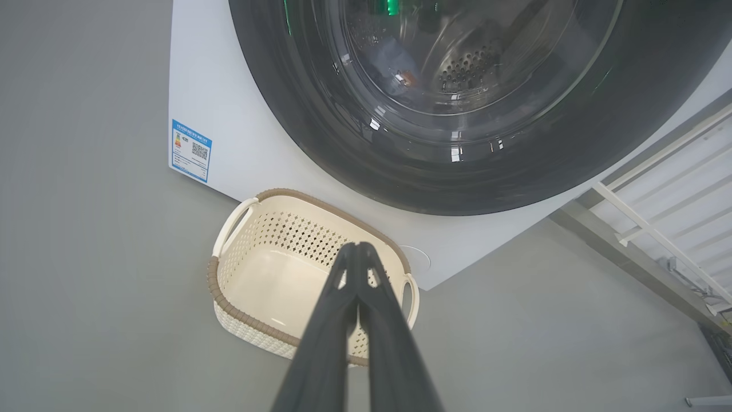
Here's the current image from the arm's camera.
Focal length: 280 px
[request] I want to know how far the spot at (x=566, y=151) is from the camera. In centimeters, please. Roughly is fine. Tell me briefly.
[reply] Maybe 31 centimeters.
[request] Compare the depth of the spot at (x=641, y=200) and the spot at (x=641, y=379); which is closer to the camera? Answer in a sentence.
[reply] That would be the spot at (x=641, y=379).
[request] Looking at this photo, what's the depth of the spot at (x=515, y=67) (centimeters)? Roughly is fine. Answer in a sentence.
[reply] That's 31 centimeters.
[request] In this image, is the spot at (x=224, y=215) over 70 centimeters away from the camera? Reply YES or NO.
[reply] NO
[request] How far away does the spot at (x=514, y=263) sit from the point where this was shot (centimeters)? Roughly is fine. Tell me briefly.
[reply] 89 centimeters from the camera.
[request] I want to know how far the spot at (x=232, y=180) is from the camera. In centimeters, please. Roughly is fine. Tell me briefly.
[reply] Depth: 48 centimeters.
